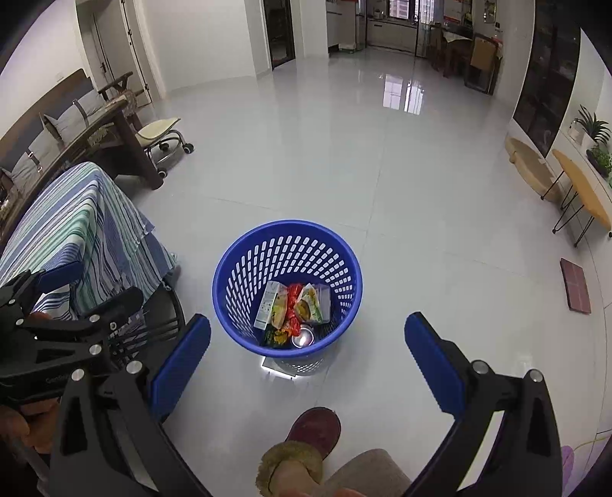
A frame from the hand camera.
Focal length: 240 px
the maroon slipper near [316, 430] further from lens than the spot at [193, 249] no
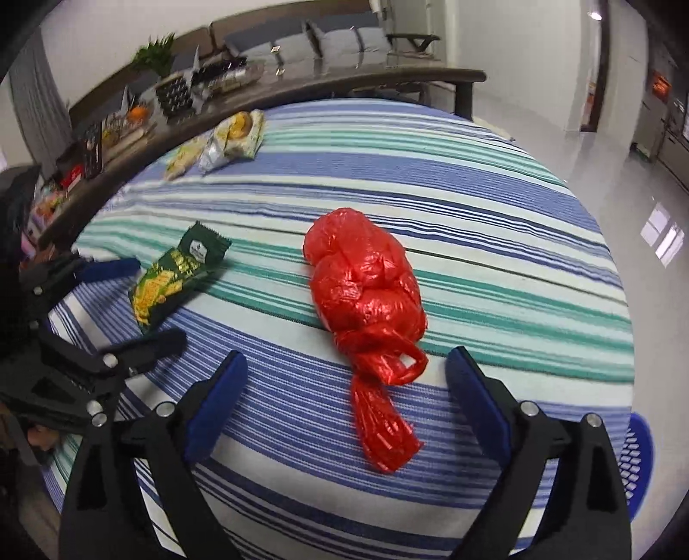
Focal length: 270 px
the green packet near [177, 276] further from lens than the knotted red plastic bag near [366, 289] yes
